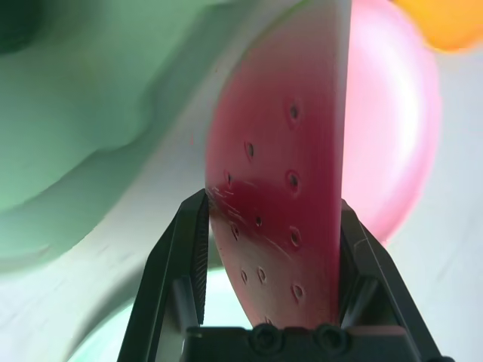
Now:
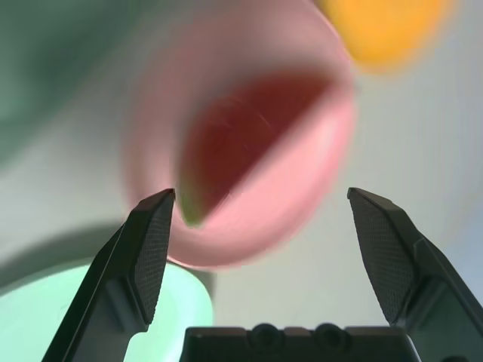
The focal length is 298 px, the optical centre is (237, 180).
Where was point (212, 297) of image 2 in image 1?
hidden
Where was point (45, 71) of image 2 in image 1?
[148, 93]
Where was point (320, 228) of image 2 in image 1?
[414, 231]
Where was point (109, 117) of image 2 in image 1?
[199, 128]
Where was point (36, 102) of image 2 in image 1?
[141, 121]
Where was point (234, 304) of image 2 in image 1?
hidden
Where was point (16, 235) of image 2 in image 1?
[129, 245]
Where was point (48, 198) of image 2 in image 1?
[153, 209]
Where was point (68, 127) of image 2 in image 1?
[167, 141]
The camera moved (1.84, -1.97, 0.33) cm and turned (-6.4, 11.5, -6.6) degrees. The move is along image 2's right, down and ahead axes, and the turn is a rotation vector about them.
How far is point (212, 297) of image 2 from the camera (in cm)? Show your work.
Match in image 1: hidden, so can't triangulate
Depth ~ 26.0 cm
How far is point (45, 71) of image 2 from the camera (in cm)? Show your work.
Match in image 1: (148, 93)
Lens distortion: small
Without the rotation = (148, 93) rotated by (6.4, -11.5, 6.6) degrees = (86, 31)
Disparity in x = 86 - 45 = 41 px
Pixels from centre = 86 - 237 = -151 px
Depth = (focal length * move right - pixels from centre * move ahead) / disparity = (298 * 1.84 - (-151) * 0.33) / 41 = (548.32 - (-49.83)) / 41 = 598.15 / 41 = 14.6 cm
